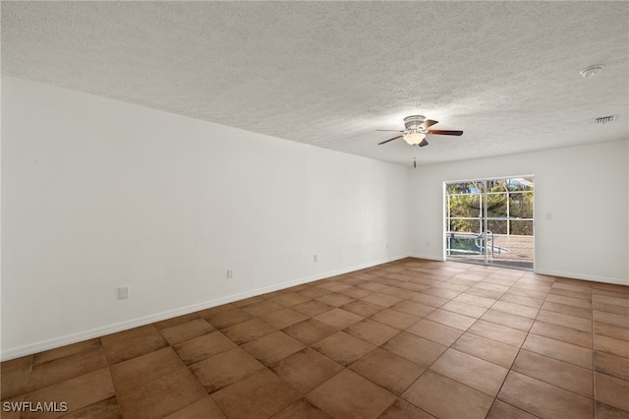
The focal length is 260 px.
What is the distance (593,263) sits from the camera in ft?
16.7

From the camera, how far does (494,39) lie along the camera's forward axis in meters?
1.94

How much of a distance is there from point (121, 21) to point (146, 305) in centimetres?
297

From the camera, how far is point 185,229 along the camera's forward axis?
11.7 ft

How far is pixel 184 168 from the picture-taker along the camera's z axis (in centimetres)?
358

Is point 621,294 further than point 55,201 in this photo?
Yes

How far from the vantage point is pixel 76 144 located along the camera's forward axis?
2840mm

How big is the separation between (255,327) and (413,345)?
180 cm

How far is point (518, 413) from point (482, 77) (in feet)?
9.02

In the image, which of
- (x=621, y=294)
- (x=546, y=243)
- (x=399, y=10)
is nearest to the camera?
(x=399, y=10)

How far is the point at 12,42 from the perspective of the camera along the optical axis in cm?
200

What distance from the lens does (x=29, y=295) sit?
259 cm

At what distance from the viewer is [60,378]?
7.30 feet

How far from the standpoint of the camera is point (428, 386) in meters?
2.10

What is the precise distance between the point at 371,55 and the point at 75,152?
10.4 ft

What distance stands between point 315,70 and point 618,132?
17.5 ft

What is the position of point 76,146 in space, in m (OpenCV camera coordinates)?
(-2.56, -0.68, 2.84)

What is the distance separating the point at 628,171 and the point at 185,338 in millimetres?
7557

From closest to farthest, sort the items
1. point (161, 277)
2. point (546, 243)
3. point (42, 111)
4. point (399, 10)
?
point (399, 10) → point (42, 111) → point (161, 277) → point (546, 243)

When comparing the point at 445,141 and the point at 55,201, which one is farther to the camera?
the point at 445,141

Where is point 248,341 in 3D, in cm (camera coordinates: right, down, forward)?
(-71, 142, 284)

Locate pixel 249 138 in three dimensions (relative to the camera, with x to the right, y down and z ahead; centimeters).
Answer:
(-106, -115, 427)
